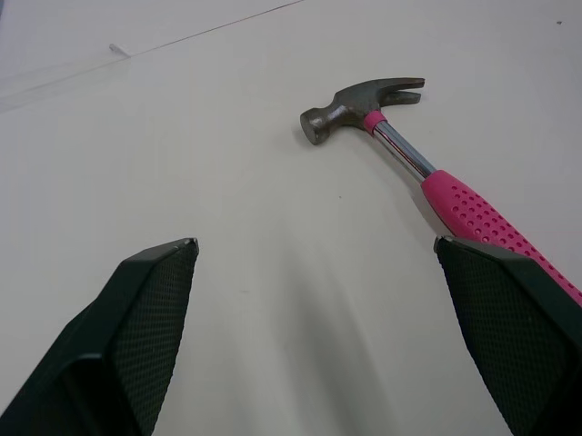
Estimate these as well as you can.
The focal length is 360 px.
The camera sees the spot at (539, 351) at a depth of 0.061 meters.
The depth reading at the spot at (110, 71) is 0.288 meters.
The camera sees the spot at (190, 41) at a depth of 0.299 meters.
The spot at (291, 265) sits 0.175 meters from the camera.
